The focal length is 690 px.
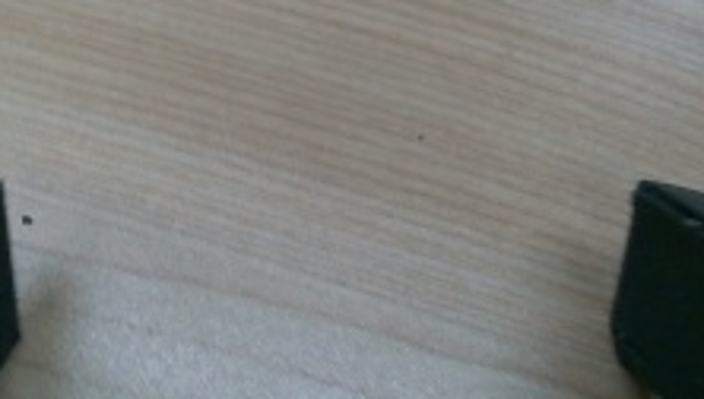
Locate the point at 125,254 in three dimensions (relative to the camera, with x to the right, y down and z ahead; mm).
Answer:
(-33, 8, 98)

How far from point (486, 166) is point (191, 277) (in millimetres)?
49

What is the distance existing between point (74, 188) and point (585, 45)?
8.9 centimetres

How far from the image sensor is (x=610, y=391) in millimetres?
100

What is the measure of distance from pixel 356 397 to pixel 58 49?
0.075 metres

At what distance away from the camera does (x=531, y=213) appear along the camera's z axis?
4.31 inches

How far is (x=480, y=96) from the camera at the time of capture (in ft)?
0.386

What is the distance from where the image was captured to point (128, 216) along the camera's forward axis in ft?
0.331

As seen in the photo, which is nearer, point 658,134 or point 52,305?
point 52,305

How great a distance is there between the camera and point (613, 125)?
0.388 ft

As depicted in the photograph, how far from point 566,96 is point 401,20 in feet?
0.100

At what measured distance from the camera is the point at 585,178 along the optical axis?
0.113 metres

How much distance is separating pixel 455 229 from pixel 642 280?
2.8 cm

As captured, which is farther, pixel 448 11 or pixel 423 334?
pixel 448 11

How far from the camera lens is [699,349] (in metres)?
0.078

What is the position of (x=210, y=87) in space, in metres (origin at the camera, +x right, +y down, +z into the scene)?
(-0.024, -0.019, 0.112)

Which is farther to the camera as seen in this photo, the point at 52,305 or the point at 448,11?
the point at 448,11

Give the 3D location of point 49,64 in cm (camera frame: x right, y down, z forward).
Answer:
(-5.1, -2.3, 11.1)

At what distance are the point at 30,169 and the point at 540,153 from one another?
8.1 centimetres

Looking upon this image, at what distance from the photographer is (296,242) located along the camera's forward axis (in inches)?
4.04

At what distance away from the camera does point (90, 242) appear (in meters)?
0.098
